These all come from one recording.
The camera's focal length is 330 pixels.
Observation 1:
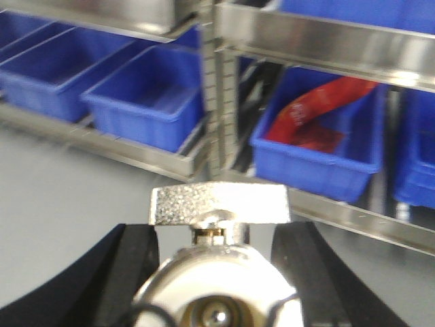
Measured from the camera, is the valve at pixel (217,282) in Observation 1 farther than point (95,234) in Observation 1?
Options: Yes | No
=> No
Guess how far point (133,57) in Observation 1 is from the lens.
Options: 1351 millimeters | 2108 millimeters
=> 1351 millimeters
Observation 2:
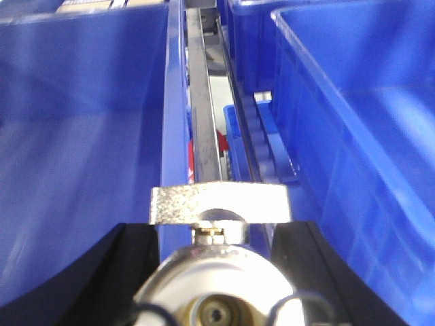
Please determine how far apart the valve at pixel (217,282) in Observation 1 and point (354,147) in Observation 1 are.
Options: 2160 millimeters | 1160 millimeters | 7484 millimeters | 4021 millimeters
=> 1160 millimeters
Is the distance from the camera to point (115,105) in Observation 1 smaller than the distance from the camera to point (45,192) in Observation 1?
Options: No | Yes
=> Yes
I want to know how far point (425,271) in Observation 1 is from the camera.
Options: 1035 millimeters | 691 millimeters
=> 1035 millimeters
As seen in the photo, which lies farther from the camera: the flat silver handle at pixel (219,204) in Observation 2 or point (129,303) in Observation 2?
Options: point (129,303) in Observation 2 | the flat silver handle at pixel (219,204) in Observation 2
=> the flat silver handle at pixel (219,204) in Observation 2
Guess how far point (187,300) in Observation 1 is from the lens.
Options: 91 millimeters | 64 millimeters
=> 91 millimeters
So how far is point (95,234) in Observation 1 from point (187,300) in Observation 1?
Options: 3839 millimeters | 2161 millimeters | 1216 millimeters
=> 1216 millimeters
